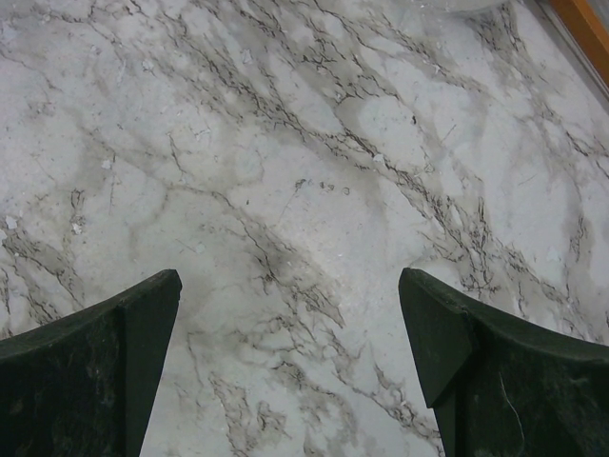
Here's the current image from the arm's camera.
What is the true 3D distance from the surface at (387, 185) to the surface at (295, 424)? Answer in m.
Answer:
Roughly 0.191m
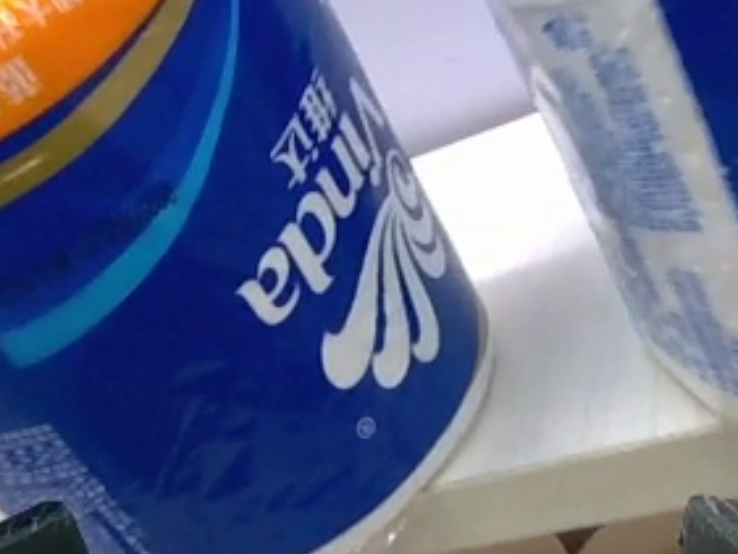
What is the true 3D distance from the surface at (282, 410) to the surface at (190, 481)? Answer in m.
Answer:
Roughly 0.019m
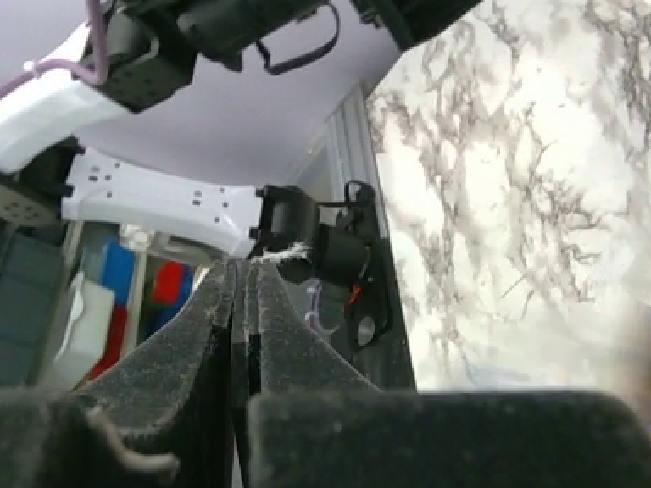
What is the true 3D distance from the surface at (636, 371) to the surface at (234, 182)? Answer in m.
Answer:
Roughly 0.728m
